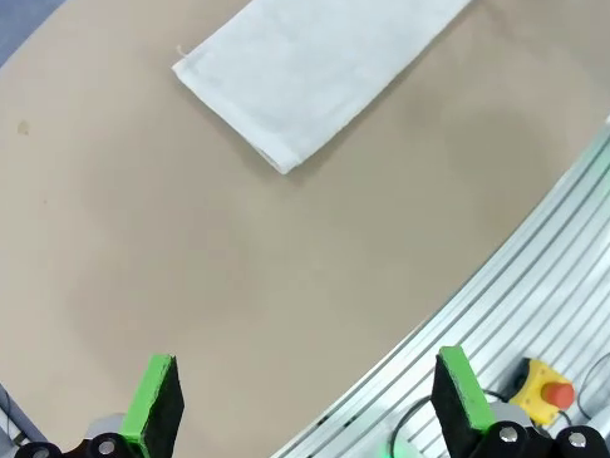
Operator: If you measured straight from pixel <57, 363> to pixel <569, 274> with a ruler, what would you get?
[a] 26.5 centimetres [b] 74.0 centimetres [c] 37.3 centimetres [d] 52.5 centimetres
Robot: [b]
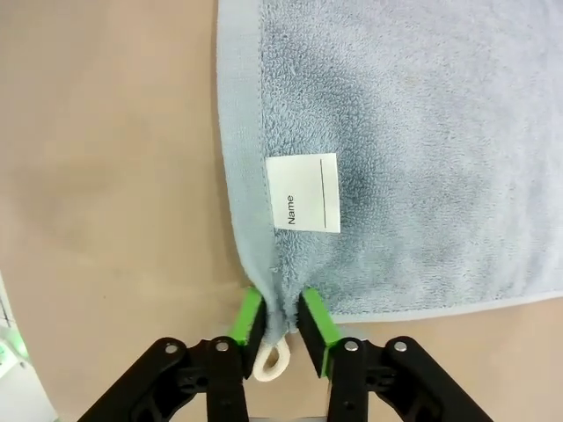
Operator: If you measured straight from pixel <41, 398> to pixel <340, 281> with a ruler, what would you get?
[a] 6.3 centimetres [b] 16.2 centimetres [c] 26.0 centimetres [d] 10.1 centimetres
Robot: [c]
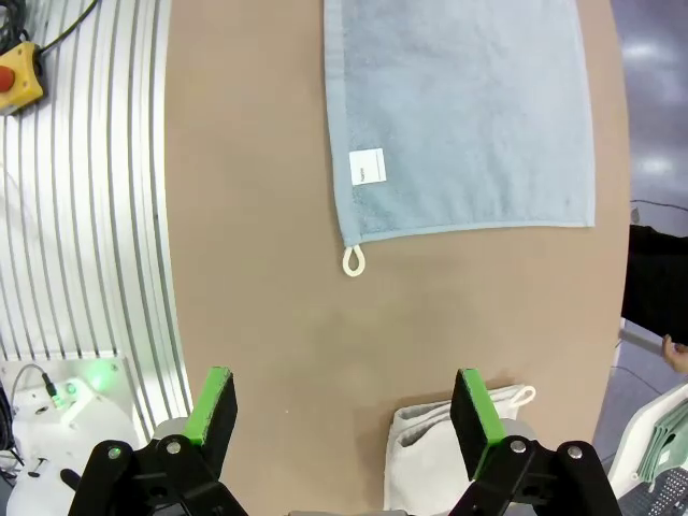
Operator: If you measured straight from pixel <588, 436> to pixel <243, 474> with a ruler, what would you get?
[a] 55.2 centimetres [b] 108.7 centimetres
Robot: [a]
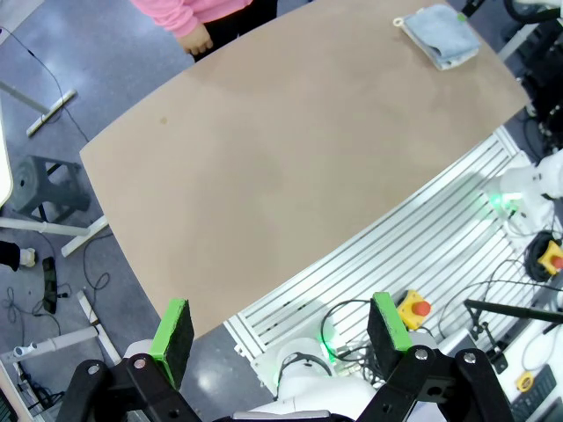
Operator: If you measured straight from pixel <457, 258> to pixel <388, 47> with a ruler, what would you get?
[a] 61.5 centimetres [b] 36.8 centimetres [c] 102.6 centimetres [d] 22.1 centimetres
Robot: [a]
